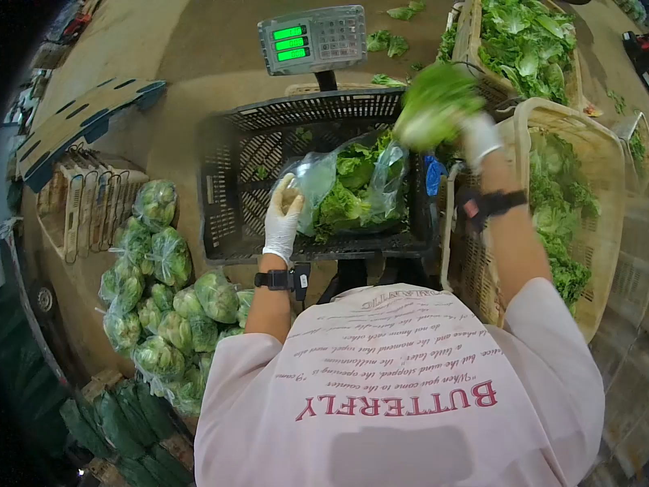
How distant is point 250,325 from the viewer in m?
0.401

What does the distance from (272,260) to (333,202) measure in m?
0.198

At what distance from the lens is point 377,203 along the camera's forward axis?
0.598m

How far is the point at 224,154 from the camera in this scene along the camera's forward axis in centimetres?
73.7

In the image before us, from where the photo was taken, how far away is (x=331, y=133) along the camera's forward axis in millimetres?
711

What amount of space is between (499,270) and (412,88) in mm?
327

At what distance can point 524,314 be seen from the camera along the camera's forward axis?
0.236 metres

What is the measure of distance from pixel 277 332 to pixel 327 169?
357mm

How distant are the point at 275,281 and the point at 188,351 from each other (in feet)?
3.852

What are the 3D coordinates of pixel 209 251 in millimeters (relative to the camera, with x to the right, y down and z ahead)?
(-317, 19, 629)

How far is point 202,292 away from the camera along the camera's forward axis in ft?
4.003

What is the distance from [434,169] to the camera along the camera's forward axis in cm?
49.6

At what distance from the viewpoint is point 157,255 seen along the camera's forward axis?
124.9 centimetres

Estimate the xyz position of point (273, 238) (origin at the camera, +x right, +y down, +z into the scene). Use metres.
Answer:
(-0.090, -0.010, 0.437)

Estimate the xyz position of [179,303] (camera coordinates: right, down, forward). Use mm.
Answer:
(-843, 331, 1223)

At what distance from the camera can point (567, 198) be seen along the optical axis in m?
0.434

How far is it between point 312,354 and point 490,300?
511 mm
